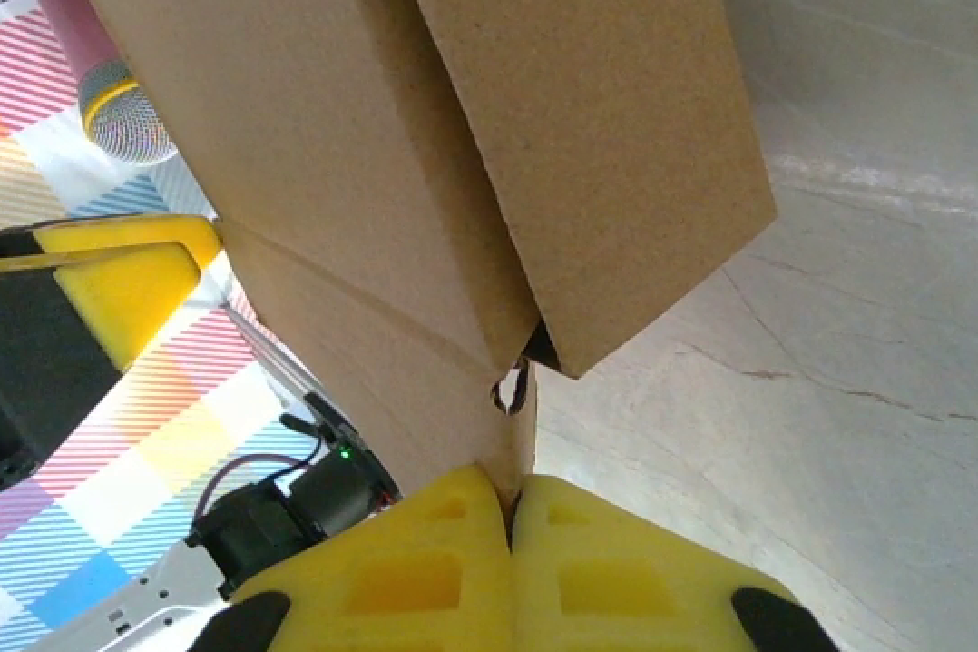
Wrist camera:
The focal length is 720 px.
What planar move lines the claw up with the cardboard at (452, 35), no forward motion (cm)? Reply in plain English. Depth aside, aligning with the cardboard at (452, 35) needs a move of 0.6cm left and 6.0cm up.
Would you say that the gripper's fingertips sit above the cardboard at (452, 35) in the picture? No.
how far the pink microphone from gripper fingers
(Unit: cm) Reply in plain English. The pink microphone sits 33.8cm from the gripper's fingertips.
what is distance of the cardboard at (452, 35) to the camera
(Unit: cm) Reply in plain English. The distance from the camera to the cardboard at (452, 35) is 6.9cm.
